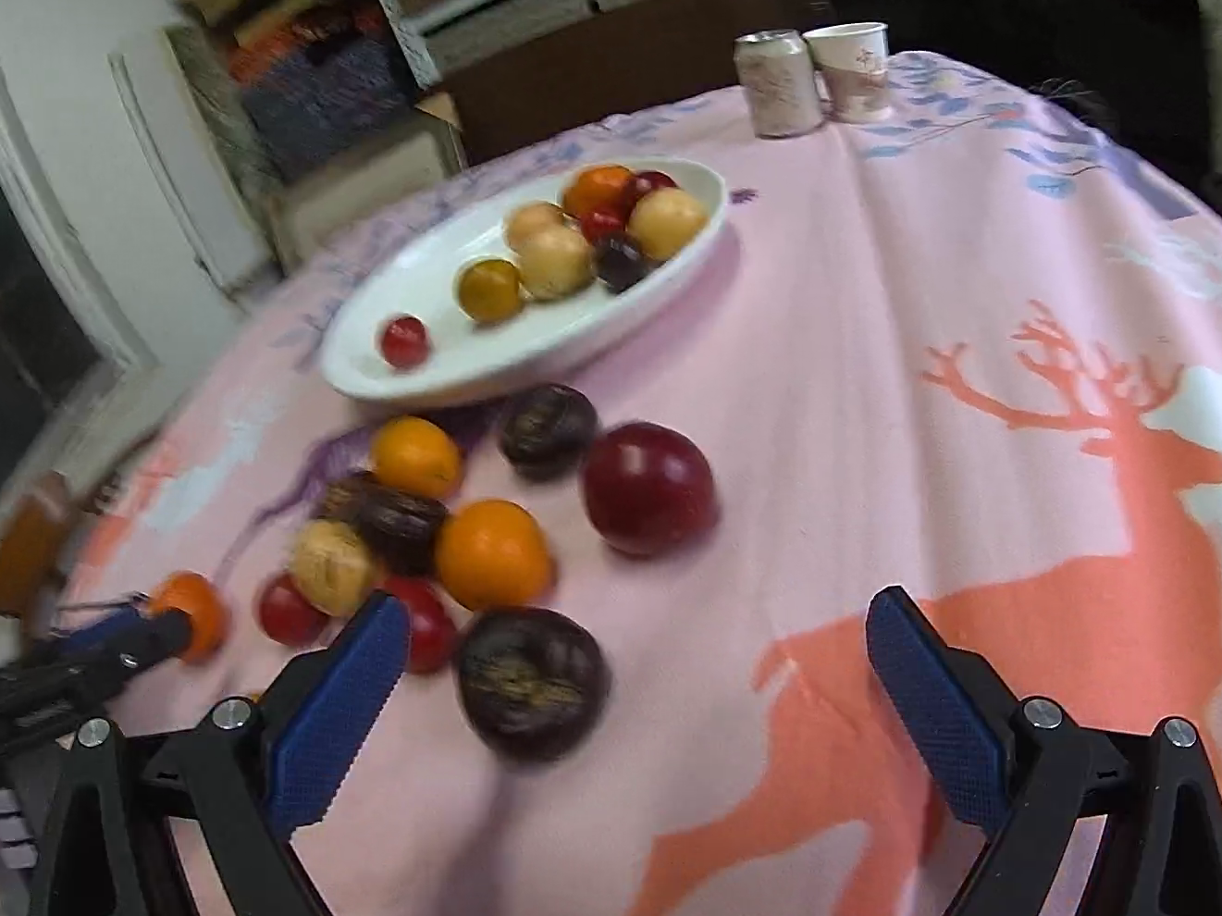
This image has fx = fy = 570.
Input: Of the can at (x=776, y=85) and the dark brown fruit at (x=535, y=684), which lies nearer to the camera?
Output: the dark brown fruit
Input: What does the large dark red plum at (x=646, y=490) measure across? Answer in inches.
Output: about 1.5 inches
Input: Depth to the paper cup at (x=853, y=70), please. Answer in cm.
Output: about 37.3 centimetres
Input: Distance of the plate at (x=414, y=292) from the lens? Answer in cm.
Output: about 37.6 centimetres
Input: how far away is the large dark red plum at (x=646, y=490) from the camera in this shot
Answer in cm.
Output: about 16.0 centimetres
